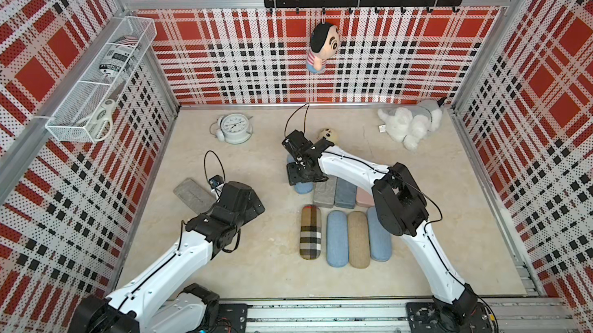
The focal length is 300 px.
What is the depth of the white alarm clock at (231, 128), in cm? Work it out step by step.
Real span ≈ 12.0 cm
Opposite edges: (231, 113), (231, 143)
Span in pixels = 143 - 113 = 30 px
Depth = focal length · real span / span in pixels = 300 · 12.0 / 30 = 120.0 cm
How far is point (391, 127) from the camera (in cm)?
107.9
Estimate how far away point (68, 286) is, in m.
0.71
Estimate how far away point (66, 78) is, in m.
0.71
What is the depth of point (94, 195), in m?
0.81
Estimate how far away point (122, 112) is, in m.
0.93
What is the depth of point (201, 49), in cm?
107.2
